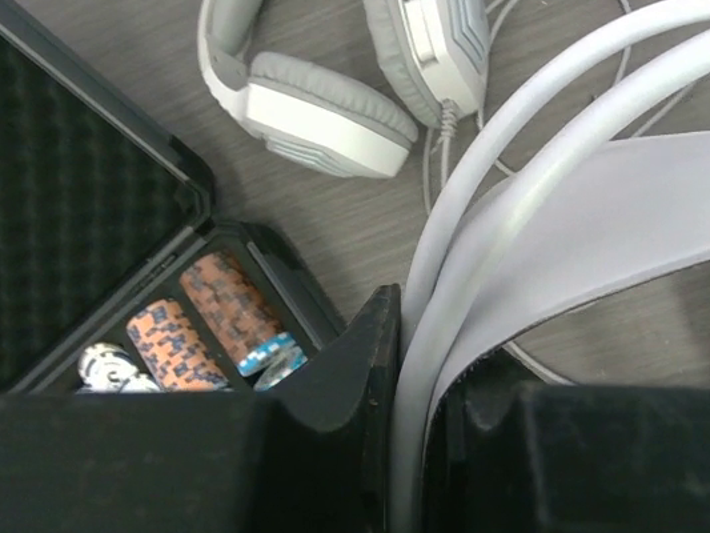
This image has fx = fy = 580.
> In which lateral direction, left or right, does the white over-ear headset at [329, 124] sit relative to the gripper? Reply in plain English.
To reach the white over-ear headset at [329, 124], the hand has to go left.
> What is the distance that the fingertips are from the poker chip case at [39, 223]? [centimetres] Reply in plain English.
From the fingertips, the distance to the poker chip case comes to 33.6 cm.
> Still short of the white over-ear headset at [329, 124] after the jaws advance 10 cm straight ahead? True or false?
true
